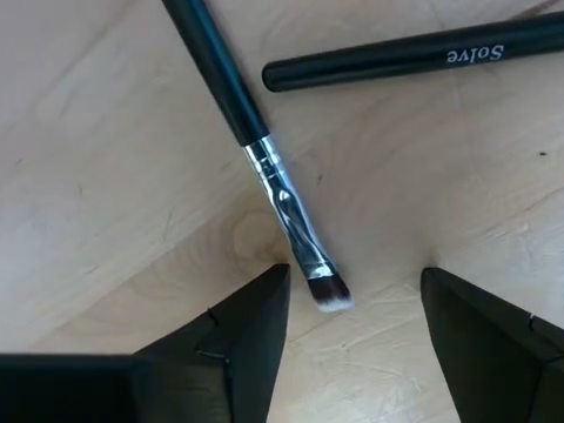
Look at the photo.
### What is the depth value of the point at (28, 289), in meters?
0.108

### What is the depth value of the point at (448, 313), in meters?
0.084

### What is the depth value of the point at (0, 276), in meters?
0.107

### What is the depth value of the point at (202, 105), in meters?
0.081

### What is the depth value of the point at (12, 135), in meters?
0.090

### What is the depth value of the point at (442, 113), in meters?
0.074

